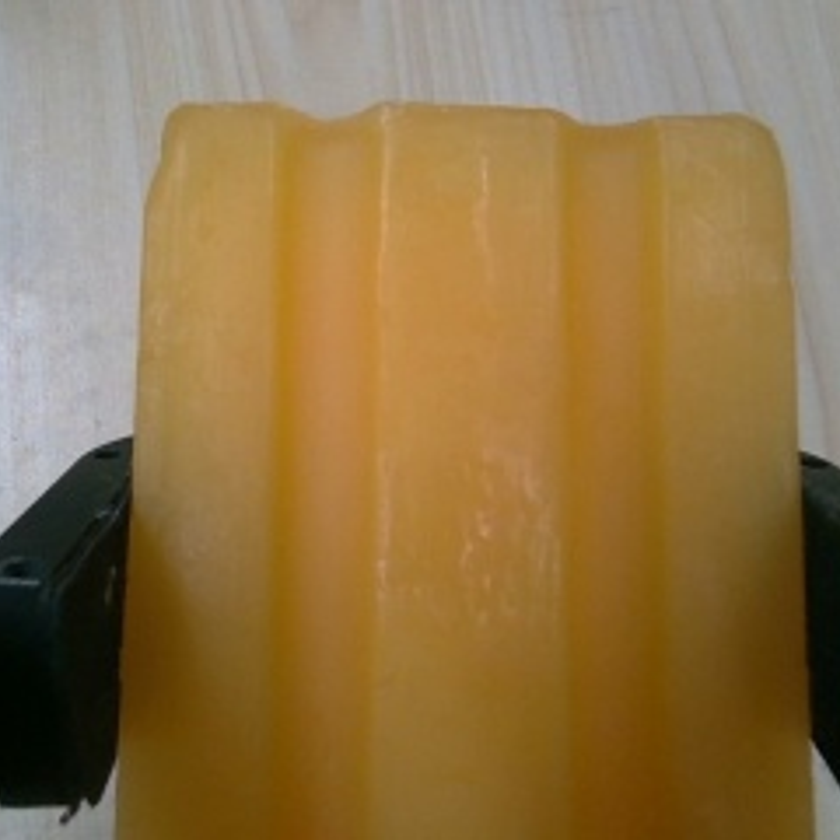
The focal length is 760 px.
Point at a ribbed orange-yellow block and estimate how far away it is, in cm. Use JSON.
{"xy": [463, 474], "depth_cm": 7.4}
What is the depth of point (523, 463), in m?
0.074
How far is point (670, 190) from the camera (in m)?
0.078
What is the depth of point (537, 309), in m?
0.076
